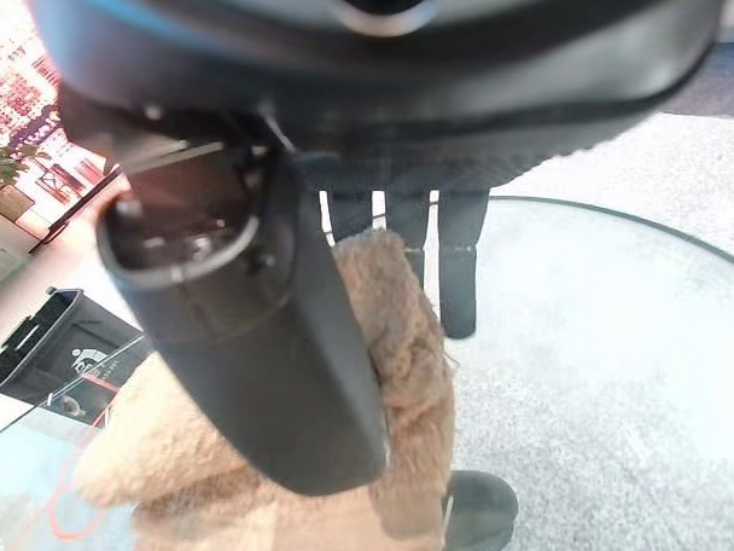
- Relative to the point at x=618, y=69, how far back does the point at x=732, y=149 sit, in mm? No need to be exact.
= 525
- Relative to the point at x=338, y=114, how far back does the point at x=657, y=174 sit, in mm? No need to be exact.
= 566
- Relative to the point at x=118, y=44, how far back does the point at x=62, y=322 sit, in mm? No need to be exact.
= 607
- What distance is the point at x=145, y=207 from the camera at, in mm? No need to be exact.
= 55
